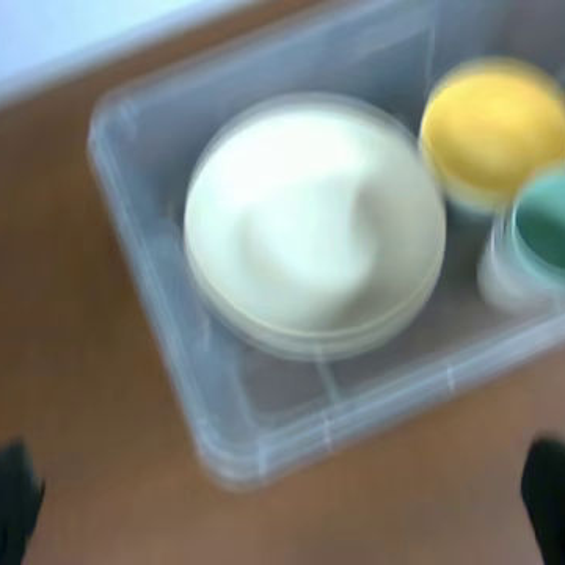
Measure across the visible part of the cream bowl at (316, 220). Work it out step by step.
True span ≈ 20.4 cm
Edge pixels: (184, 226), (444, 226)
Span in the image = 444 − 184 = 260 px
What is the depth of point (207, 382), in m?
0.36
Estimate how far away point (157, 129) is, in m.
0.40
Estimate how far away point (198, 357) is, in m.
0.34
